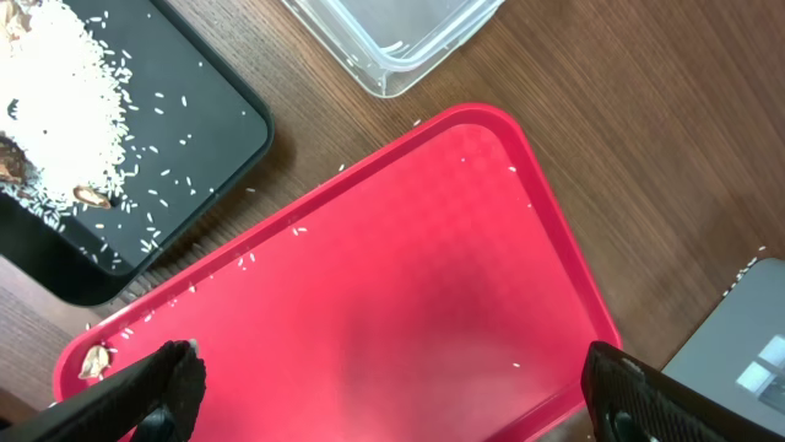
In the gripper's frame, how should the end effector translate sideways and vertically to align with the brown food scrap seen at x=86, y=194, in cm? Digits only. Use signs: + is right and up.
-22.1, -3.5
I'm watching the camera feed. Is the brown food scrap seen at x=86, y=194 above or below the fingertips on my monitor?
above
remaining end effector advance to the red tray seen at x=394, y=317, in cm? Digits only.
19.9
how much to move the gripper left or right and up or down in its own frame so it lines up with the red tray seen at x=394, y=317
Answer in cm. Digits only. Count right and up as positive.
0.1, -15.1
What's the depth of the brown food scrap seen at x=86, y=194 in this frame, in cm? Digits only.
28.3
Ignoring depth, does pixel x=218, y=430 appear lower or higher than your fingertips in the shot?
lower
